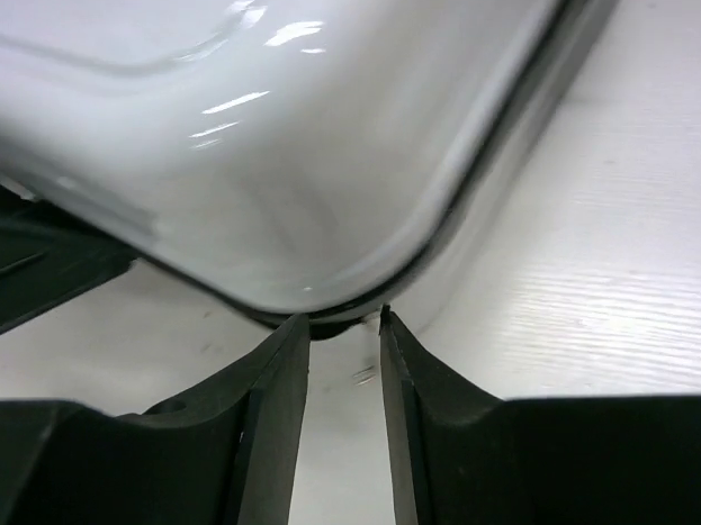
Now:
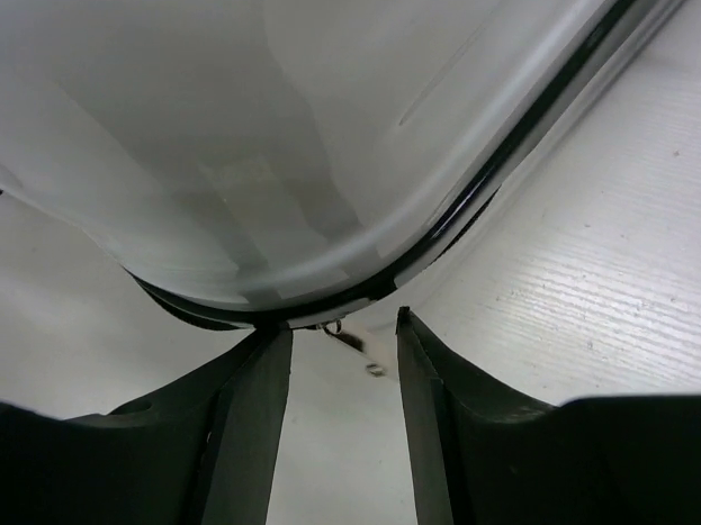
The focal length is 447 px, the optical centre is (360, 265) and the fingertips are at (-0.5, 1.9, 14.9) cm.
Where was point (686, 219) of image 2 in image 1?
[630, 211]
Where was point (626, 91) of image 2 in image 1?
[561, 124]
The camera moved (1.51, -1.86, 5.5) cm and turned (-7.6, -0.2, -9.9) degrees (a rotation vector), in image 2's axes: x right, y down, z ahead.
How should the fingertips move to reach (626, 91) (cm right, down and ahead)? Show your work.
Same point in image 1: (561, 124)
Lens distortion: small
With the camera's turn undone = (561, 124) rotated by (7.6, 0.2, 9.9) degrees = (600, 95)
Shift in x = 600 - 626 = -26 px
Pixels from centre = 600 - 360 = 240 px
Depth = (focal length * move right - pixels from centre * move ahead) / shift = (447 * 1.51 - 240 * 5.5) / (-26) = (674.97 - 1320) / (-26) = -645.03 / (-26) = 24.8 cm
Right of the camera ≈ 15.0 cm
Down from the camera ≈ -9.8 cm
Offset = (right, down, depth) - fingertips = (15.0, -9.8, 24.8) - (-0.5, 1.9, 14.9) = (15.5, -11.7, 9.9) cm
If I closed now, would that point be between the fingertips? no
